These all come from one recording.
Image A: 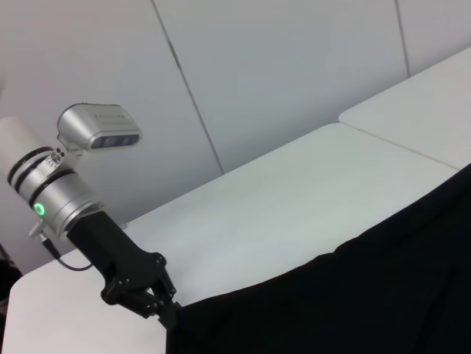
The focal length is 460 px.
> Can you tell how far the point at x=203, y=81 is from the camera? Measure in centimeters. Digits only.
78.3
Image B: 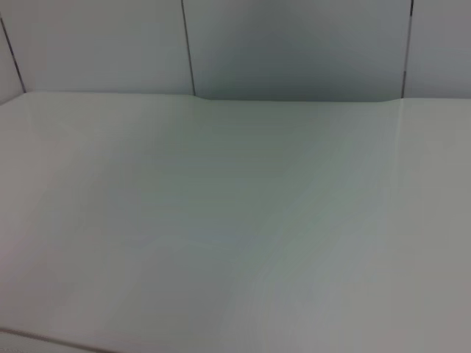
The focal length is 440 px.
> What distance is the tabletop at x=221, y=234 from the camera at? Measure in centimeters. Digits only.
48.6
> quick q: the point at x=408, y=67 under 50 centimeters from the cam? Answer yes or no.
no
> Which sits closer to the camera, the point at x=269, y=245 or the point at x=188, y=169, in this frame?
point at x=269, y=245
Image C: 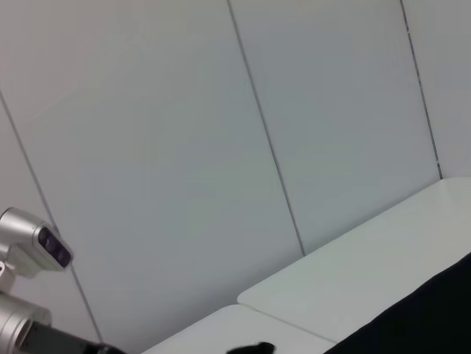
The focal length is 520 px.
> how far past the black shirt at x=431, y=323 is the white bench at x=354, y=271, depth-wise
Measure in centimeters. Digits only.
22.0
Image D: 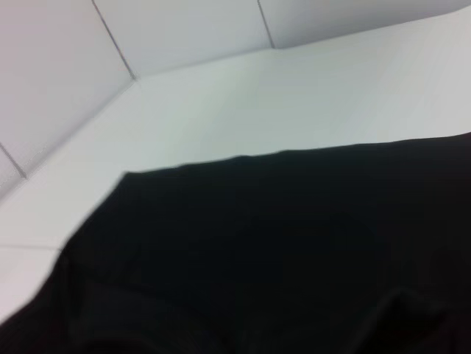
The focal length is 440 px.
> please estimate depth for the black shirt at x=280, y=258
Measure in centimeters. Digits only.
44.8
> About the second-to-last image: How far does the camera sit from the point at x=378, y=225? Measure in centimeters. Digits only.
99.9
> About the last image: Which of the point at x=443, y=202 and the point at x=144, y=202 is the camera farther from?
point at x=144, y=202
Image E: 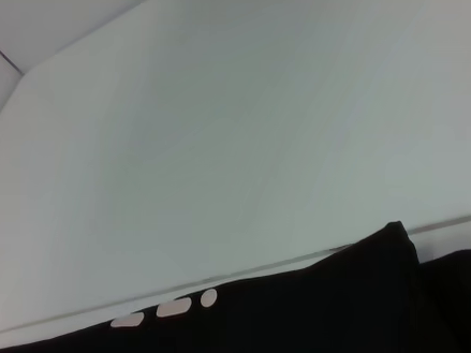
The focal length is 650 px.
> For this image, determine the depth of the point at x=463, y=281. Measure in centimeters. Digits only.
34.9
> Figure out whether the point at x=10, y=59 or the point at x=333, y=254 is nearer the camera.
point at x=333, y=254
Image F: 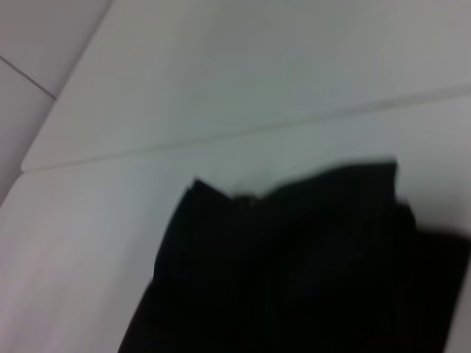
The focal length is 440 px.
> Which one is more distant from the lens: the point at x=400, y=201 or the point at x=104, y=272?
point at x=104, y=272
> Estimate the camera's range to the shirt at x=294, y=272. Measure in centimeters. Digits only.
33.1
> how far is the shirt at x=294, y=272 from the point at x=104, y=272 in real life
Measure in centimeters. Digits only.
27.0
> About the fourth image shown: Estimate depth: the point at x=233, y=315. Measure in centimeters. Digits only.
41.0
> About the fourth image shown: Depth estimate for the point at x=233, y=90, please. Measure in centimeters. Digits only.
86.5
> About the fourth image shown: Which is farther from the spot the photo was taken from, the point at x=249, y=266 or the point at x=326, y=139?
point at x=326, y=139
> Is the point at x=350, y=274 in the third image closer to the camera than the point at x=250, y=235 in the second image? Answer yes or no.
no
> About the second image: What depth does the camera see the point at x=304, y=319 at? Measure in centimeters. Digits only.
37.4
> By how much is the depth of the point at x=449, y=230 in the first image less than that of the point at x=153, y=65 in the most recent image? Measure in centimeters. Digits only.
26.8
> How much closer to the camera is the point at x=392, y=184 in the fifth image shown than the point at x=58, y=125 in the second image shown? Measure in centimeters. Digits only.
36.8
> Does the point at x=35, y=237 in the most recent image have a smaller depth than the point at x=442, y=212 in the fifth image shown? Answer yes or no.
no
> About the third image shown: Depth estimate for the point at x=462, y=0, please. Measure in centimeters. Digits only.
97.6
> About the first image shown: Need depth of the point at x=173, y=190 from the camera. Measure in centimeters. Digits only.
84.7
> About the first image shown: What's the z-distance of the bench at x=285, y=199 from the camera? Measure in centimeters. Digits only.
65.3
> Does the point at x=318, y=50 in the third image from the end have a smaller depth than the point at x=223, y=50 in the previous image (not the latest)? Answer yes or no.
no
